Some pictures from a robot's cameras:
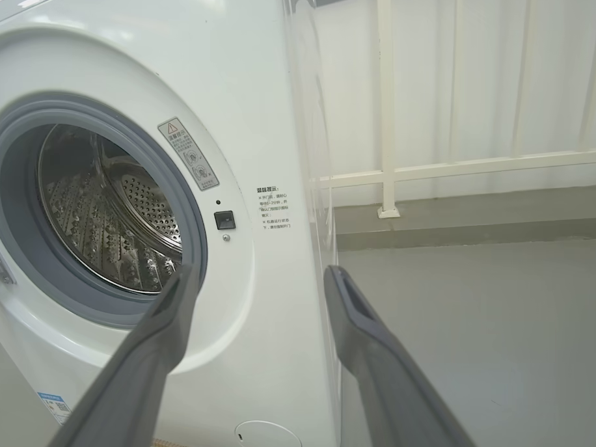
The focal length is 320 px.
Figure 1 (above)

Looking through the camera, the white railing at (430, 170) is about 108 centimetres away.
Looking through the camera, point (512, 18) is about 93 centimetres away.
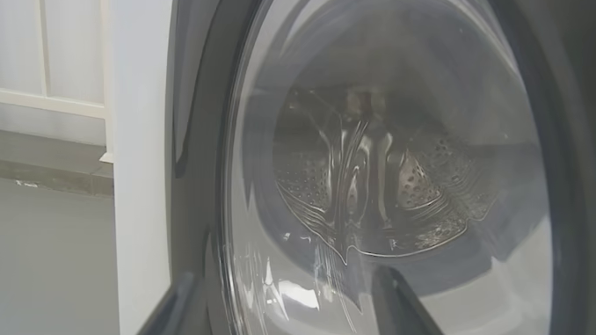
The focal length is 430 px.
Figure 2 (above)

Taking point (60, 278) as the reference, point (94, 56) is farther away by 34 centimetres.
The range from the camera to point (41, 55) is 117 centimetres.
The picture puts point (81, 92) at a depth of 121 centimetres.
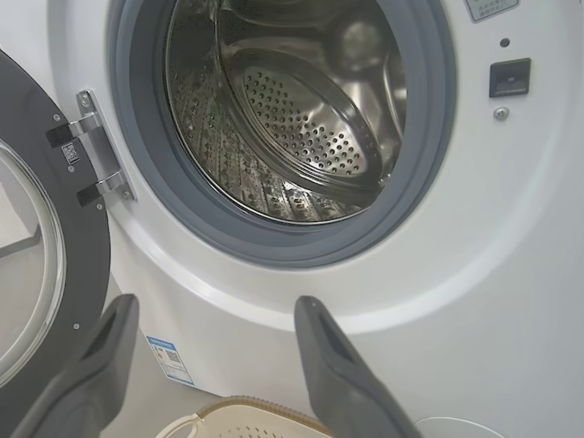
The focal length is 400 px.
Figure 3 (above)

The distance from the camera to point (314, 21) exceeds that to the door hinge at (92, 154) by 16 centimetres.
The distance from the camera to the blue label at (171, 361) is 61 centimetres.
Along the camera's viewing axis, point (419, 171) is 33 centimetres out.
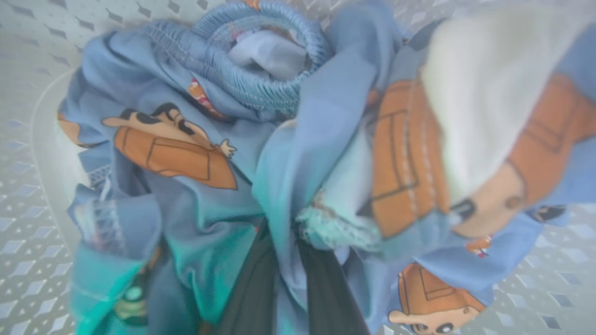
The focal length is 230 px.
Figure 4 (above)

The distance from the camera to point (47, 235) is 9 centimetres.
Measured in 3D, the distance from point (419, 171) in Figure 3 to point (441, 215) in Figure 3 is 4 centimetres.
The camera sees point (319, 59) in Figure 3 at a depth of 62 centimetres.
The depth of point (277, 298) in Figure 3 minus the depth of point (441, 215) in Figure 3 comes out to 12 centimetres.
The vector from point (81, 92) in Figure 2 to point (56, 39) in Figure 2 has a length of 15 centimetres.
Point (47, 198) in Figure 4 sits 9 centimetres from the camera.
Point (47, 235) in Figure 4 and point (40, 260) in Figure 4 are 1 centimetre apart.
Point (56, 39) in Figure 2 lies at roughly 116 centimetres from the camera.
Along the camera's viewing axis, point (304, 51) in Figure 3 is 62 centimetres out.
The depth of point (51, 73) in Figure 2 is 119 centimetres.
